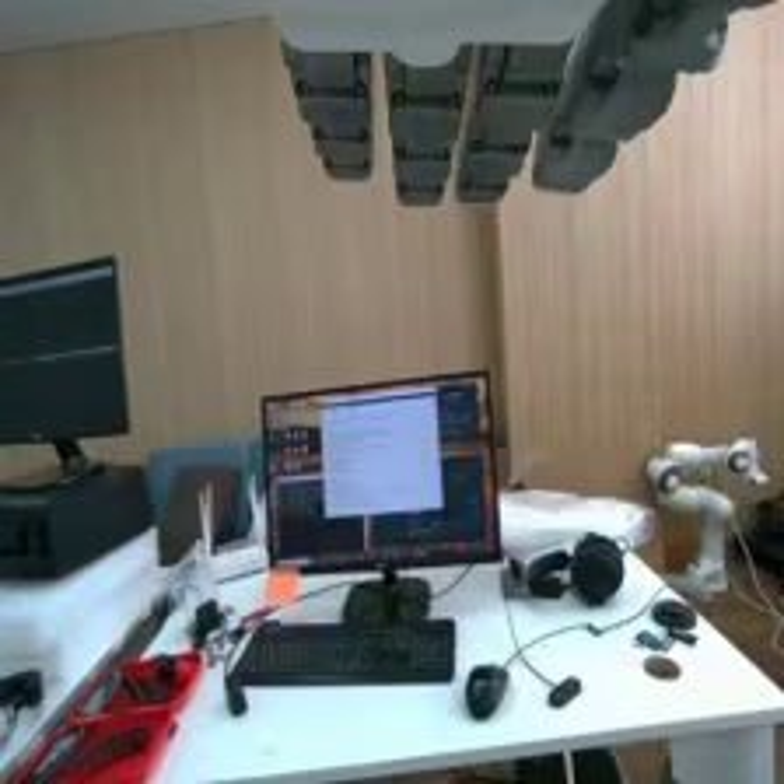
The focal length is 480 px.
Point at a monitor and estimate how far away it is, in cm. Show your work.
Location: (383, 474)
Opposite edges: (268, 486), (491, 467)
Span in pixels = √((491 − 268)² + (486 − 467)²) = 224 px
Actual span ≈ 52.1 cm
Distance from the camera = focal length × actual span ÷ span in pixels = 480 × 52.1 ÷ 224 = 111.6 cm
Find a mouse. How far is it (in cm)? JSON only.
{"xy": [488, 691], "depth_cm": 78.9}
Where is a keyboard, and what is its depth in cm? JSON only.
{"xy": [348, 652], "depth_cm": 95.4}
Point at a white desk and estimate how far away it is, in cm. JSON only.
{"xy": [575, 701], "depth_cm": 78.9}
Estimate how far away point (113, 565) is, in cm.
118.3
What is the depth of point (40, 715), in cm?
90.7
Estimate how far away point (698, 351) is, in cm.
262.5
